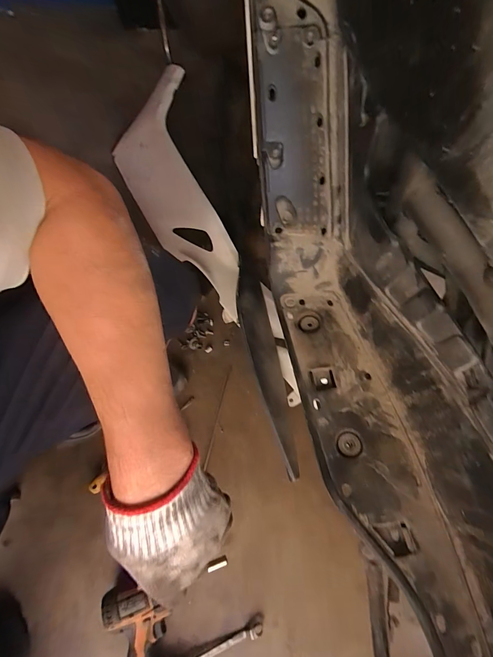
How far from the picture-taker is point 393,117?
28.8cm

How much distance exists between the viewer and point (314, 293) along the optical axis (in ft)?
1.46

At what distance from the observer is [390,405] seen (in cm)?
37.7

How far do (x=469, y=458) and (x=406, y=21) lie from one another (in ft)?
1.17

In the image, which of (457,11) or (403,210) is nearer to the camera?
(457,11)

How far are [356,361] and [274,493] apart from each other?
39.6 centimetres

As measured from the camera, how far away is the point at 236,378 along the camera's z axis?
2.279ft

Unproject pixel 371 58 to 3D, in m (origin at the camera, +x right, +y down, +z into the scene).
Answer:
(0.112, -0.244, 0.284)

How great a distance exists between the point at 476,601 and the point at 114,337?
39.4 cm

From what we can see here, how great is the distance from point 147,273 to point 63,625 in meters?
0.71

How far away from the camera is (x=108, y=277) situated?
0.23 meters

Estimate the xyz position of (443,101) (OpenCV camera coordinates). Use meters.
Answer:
(0.144, -0.166, 0.230)

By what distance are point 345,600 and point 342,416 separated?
0.45 m

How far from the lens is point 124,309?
227 millimetres

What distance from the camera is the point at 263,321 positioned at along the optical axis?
24.22 inches

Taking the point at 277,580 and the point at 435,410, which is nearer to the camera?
the point at 435,410

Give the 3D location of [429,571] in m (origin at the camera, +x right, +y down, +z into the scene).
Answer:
(0.173, 0.230, 0.299)

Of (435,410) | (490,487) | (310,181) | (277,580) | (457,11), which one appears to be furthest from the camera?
(277,580)

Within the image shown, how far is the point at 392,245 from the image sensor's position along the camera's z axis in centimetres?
32.4

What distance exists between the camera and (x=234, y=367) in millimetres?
704

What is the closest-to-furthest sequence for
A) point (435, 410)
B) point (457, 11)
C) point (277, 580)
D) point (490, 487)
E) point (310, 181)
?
point (457, 11), point (490, 487), point (435, 410), point (310, 181), point (277, 580)

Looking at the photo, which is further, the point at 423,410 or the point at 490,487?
the point at 423,410

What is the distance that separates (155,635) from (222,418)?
0.36 meters
